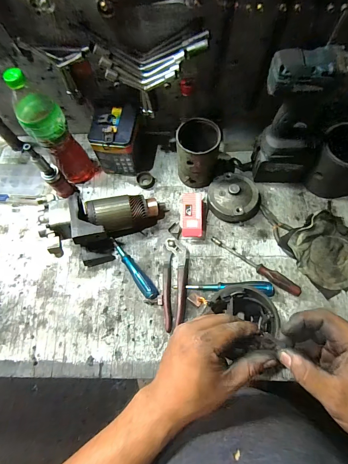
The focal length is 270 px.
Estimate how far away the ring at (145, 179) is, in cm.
66.8
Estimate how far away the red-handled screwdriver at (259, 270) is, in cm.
57.3
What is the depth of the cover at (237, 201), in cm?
61.5
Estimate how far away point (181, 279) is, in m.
0.559
